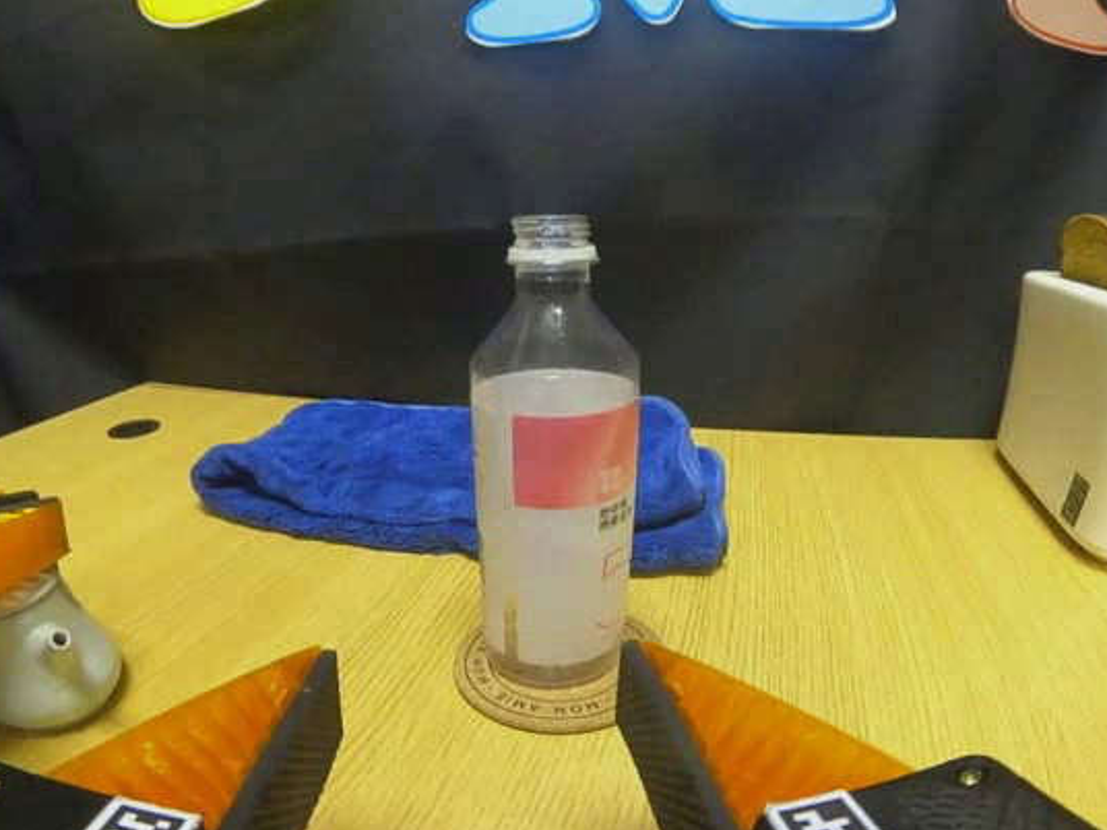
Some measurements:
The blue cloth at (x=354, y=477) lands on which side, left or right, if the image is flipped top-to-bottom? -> left
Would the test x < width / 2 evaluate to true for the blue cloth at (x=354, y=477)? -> yes
